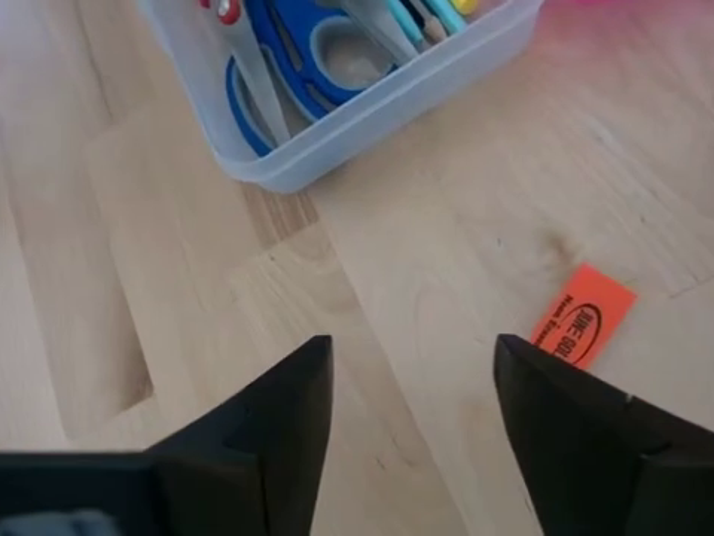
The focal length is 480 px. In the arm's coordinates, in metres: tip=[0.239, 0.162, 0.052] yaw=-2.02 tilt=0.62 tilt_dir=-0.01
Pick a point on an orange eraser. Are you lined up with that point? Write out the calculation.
Orange eraser: pixel (591, 305)
Going straight down, the gripper lands at: (448, 358)
Gap right in the image ≈ 0.048 m
Gap up in the image ≈ 0.016 m
Image right, in the arm's axes = (cos(yaw), sin(yaw)) = (cos(-2.02), sin(-2.02)) = (-0.434, -0.901)
Image up, in the arm's axes = (-sin(yaw), cos(yaw)) = (0.901, -0.434)
Move = gap right · image right + gap up · image up = 0.048 · (-0.434, -0.901) + 0.016 · (0.901, -0.434) = (-0.006, -0.050) m
Target = tip + move = (0.239, 0.162) + (-0.006, -0.050) = (0.233, 0.112) m
Distance to move = √((-0.006)² + (-0.050)²) = 0.050 m
Lined up (within 0.02 m)? 0.050 ≥ 0.02, so no
